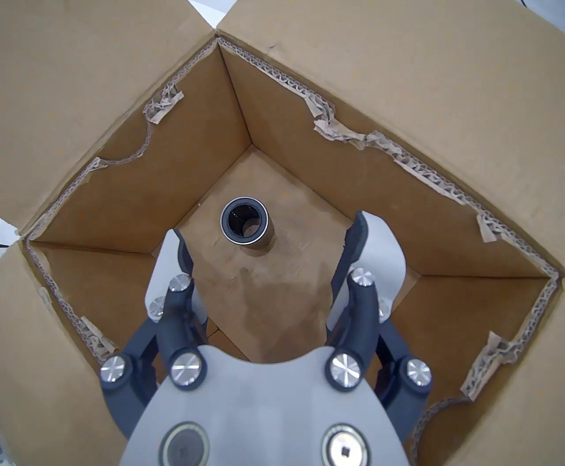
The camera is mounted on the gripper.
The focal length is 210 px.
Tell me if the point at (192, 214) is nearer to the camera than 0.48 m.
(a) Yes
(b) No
(a)
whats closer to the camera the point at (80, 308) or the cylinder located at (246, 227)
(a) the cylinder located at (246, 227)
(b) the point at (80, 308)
(b)
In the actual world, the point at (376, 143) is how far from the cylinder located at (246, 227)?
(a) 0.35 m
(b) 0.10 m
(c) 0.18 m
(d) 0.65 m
(c)
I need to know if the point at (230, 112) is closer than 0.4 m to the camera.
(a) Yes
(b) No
(a)
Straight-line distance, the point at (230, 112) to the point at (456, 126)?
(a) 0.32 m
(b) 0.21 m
(b)
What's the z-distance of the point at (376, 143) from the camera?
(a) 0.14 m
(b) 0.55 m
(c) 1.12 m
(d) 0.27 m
(a)
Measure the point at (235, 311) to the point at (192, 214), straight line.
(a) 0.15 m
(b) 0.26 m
(a)
